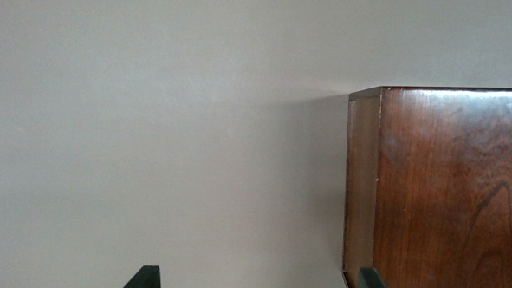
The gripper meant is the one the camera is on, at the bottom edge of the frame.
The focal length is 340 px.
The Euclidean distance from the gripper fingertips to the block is 336 millimetres.
